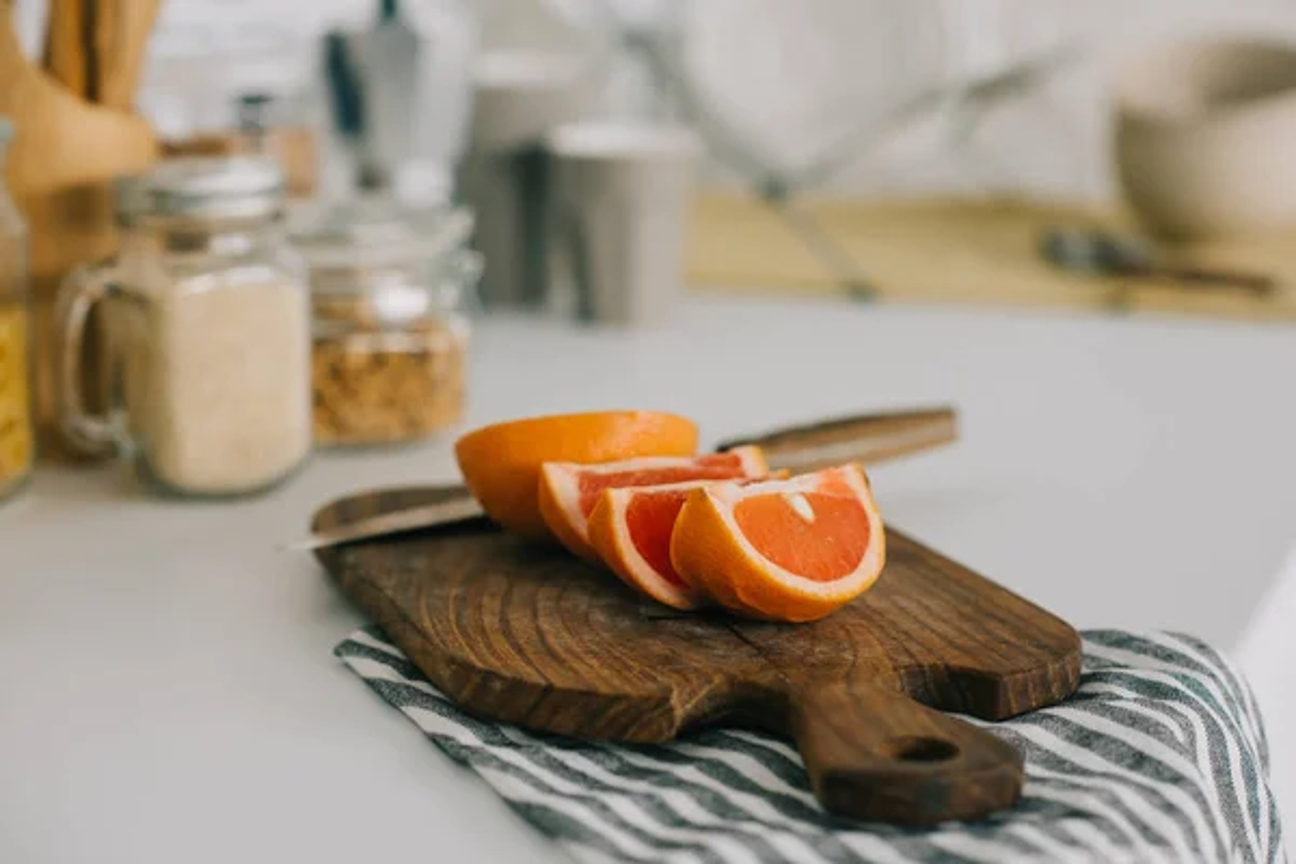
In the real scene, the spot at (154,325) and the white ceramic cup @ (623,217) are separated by 39 cm, point to point.
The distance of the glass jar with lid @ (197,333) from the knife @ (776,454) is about 24 cm.
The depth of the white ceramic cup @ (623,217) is 140 cm.
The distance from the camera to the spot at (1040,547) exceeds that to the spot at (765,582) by 16 cm.
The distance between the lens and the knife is 106 cm.
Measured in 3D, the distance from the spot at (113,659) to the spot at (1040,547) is 37 cm.
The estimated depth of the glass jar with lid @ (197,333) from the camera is 107 cm.
